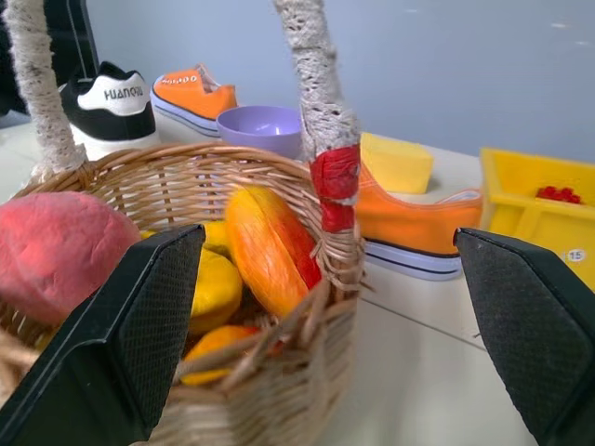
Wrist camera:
Estimate, in the real 3D scene, the distance from the mango at (270, 247) to the spot at (40, 139). Give it in centimetres. Format: JSON
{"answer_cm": 14.8}
How far does the camera sit from the spot at (20, 354)? Give it in centimetres. Format: JSON
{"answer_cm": 11.8}
Work out how far the mango at (270, 247) is from the camera's viewpoint. Give it in centimetres. Format: JSON
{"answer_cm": 22.8}
Which sits closer to the camera, the spot at (40, 139) or the spot at (407, 323), in this frame? Format: JSON
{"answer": "spot at (40, 139)"}
How far away from the viewer does the spot at (57, 254) sit? Give it in centimetres. Format: JSON
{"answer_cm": 16.1}
From the spot at (20, 354), how far is the spot at (57, 254)? Give it in centimetres. Format: JSON
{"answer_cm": 5.4}
How much distance separates the camera from the spot at (398, 372)? Give it in centimetres. Format: JSON
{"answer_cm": 22.7}
Estimate depth: the spot at (278, 239). Give it in centimetres. Format: JSON
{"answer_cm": 23.0}
